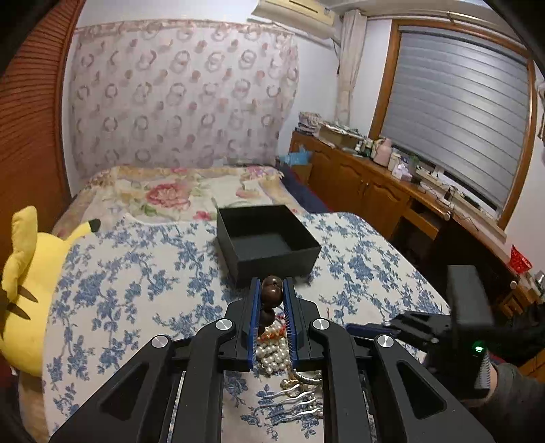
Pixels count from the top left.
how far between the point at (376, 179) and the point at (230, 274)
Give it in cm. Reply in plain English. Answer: It's about 144.9 cm.
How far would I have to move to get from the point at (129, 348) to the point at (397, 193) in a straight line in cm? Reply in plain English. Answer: Just about 154.9 cm.
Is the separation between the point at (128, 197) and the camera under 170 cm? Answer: yes
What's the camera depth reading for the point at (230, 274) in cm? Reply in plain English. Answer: The camera is 30.4 cm from the point at (230, 274).
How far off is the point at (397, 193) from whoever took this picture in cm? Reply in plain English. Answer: I'd estimate 125.4 cm.
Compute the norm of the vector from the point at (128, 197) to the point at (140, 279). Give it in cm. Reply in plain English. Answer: approx 89.2 cm
